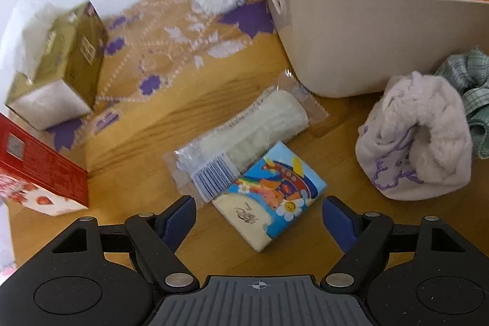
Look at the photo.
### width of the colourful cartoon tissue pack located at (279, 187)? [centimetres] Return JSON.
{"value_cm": 6}

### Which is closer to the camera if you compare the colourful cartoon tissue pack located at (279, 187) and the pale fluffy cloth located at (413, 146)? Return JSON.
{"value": "pale fluffy cloth"}

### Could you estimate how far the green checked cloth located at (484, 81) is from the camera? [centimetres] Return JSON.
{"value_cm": 13}

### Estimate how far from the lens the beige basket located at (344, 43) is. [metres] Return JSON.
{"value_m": 0.16}

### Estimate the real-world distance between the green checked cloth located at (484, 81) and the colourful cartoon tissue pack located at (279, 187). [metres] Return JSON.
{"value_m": 0.16}

